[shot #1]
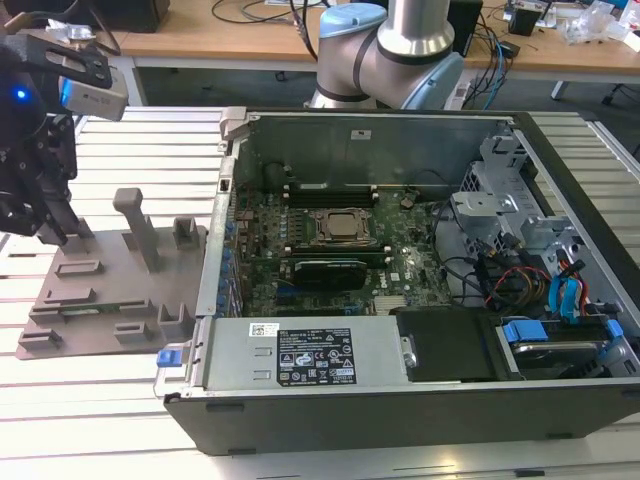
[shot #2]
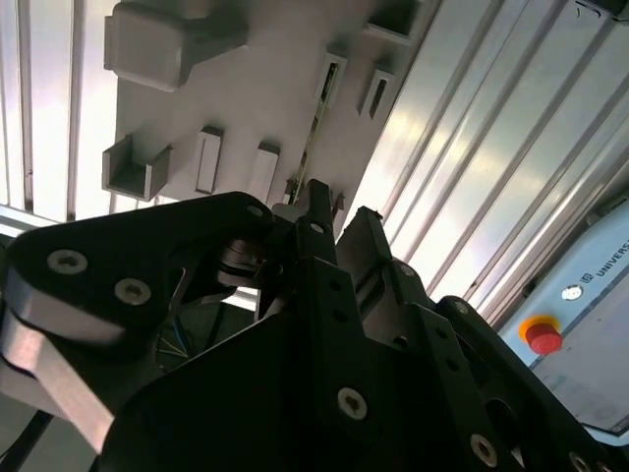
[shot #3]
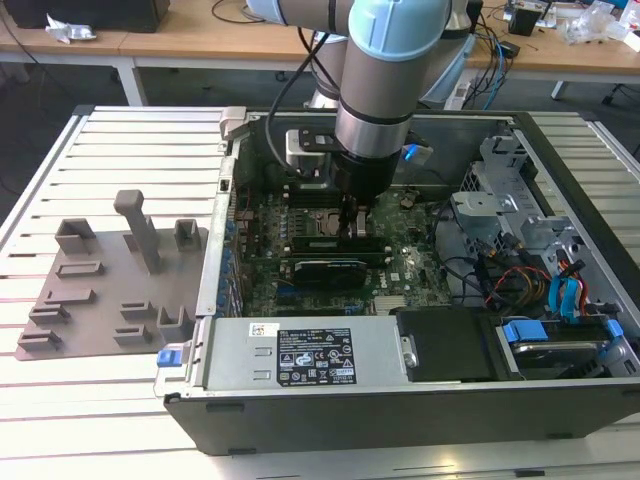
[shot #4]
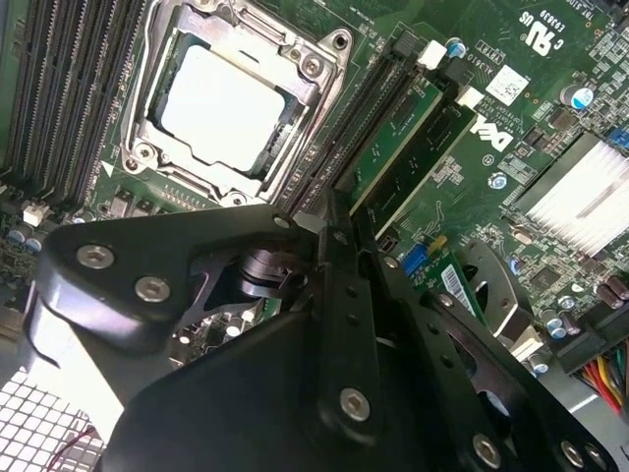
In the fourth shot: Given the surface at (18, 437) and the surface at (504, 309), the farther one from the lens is the surface at (18, 437).
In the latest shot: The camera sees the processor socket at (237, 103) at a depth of 0.16 m.
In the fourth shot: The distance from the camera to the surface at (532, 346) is 0.21 m.
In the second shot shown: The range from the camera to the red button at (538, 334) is 0.35 m.
